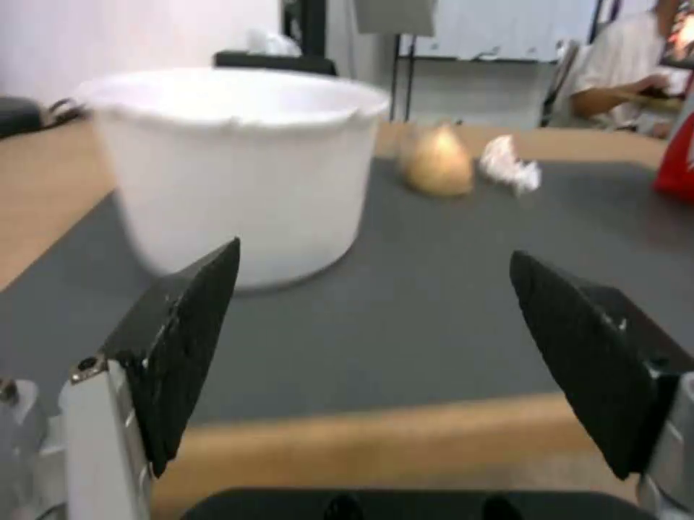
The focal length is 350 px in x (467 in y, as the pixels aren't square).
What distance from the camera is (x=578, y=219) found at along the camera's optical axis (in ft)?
1.26

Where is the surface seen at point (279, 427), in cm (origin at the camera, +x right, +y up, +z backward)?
(-3.2, -5.9, -16.8)

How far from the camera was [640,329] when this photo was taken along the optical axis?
3.28 inches

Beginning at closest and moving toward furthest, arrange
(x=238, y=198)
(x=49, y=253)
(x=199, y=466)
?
(x=199, y=466) → (x=238, y=198) → (x=49, y=253)

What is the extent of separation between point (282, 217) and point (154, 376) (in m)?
0.16

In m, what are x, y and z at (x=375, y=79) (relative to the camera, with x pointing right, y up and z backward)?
(0.230, 1.079, -2.768)

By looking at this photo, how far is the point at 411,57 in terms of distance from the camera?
239.5 cm

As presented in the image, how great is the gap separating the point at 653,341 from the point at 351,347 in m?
0.15

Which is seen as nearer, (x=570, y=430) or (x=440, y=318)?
(x=570, y=430)

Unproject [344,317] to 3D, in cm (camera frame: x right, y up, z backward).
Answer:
(-0.1, -2.7, -23.6)

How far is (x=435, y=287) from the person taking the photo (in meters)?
0.27

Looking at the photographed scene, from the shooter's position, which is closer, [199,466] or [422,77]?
[199,466]

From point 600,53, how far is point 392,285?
79.00 inches

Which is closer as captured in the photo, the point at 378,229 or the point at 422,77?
the point at 378,229

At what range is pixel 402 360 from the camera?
20.8 cm

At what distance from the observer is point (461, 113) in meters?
2.98

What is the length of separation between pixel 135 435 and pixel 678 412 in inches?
4.36

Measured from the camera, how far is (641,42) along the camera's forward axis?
1.62 meters

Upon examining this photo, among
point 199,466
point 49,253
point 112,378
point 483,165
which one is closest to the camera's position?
point 112,378

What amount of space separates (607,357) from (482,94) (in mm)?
3245

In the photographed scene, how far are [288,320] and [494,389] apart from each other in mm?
127

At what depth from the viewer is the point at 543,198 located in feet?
1.43

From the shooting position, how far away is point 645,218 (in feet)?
1.30
